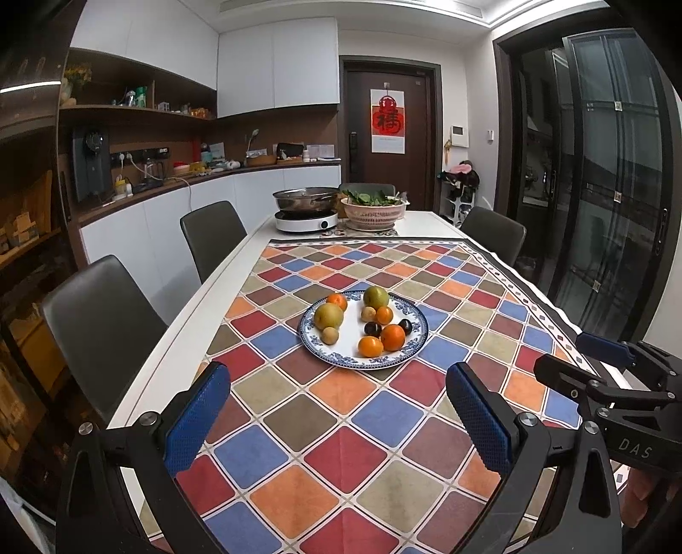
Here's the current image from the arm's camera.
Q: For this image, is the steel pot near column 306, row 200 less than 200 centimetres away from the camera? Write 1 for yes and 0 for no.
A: 1
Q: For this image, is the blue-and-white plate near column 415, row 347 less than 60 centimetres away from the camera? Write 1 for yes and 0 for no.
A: 1
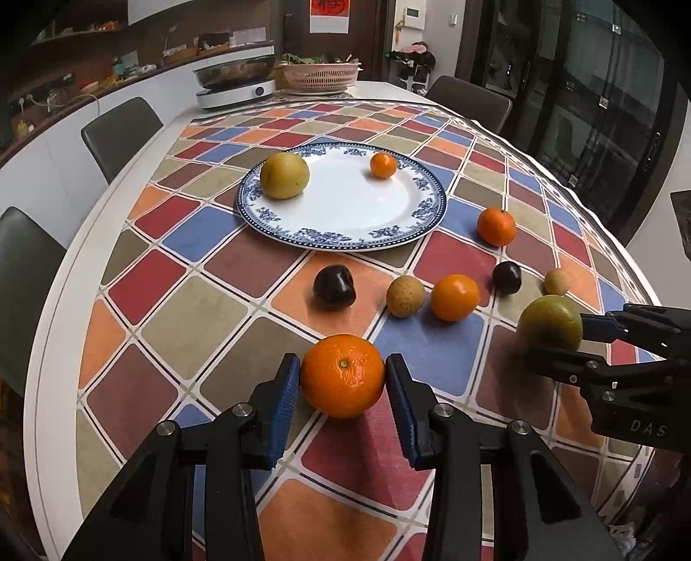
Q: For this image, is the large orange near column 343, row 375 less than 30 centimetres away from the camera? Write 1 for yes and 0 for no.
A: 1
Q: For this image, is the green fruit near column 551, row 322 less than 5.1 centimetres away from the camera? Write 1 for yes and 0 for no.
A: 0
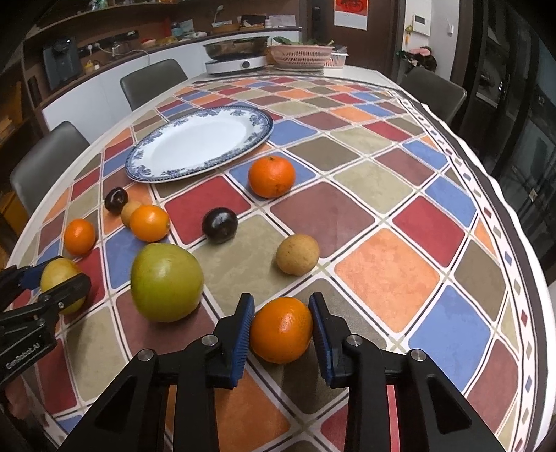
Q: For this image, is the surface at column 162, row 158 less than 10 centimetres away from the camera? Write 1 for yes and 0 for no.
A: 0
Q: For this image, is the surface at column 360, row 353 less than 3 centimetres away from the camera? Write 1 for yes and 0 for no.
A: 0
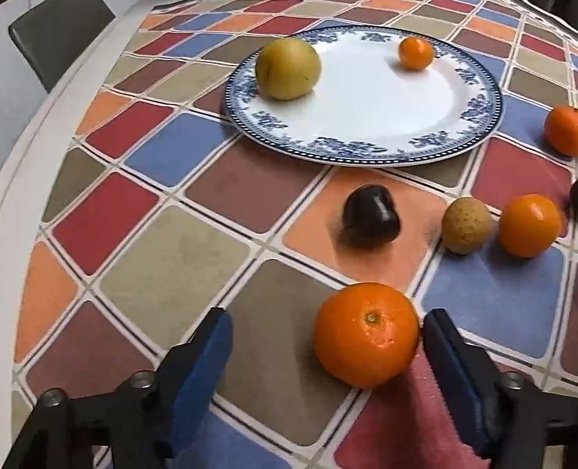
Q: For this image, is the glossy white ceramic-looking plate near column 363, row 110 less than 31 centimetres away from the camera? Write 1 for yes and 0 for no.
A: 1
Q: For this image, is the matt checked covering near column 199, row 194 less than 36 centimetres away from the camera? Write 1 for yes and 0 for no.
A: 1
